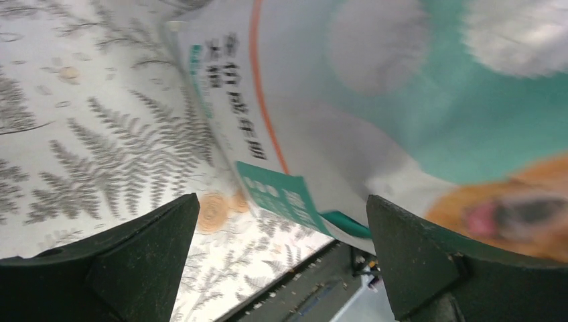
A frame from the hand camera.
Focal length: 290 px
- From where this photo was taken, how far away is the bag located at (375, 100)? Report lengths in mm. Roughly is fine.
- I'd say 124 millimetres.
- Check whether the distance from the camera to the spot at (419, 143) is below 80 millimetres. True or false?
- False
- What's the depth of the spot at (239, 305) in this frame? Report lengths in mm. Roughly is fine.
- Around 321 millimetres.
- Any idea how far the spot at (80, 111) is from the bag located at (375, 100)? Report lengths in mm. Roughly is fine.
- That's roughly 193 millimetres.
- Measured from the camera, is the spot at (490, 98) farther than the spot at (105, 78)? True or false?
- False
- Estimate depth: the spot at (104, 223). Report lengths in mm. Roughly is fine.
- It's about 212 millimetres away.
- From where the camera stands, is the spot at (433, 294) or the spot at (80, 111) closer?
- The spot at (433, 294) sits closer.
